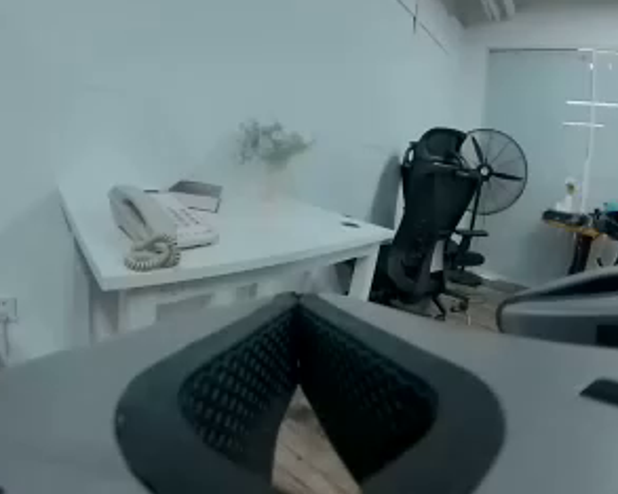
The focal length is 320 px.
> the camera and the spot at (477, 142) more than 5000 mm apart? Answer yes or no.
No.
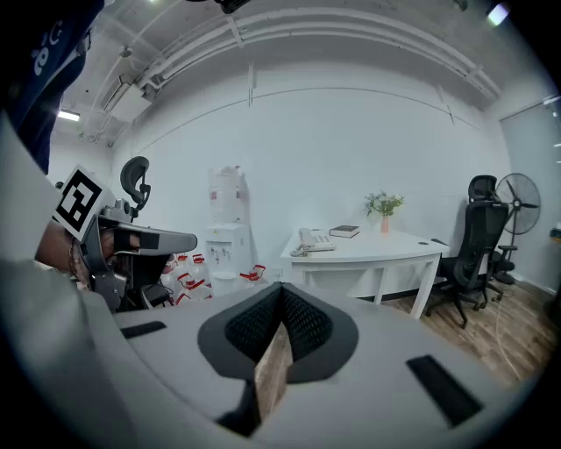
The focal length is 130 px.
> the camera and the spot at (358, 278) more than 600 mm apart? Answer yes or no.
Yes.
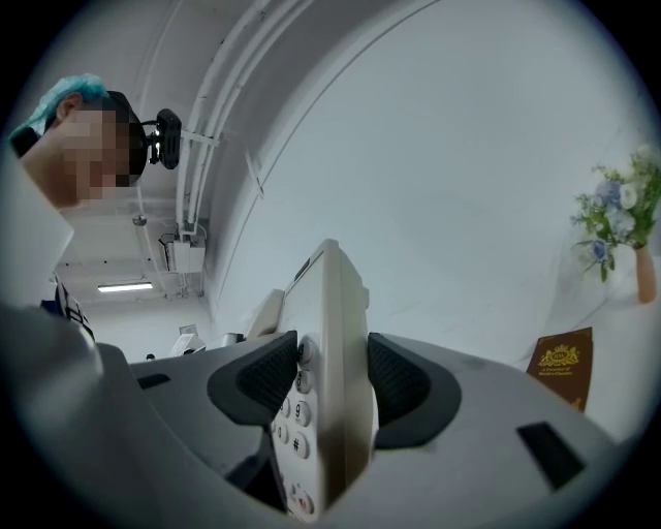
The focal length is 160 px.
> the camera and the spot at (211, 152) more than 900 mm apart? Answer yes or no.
Yes.
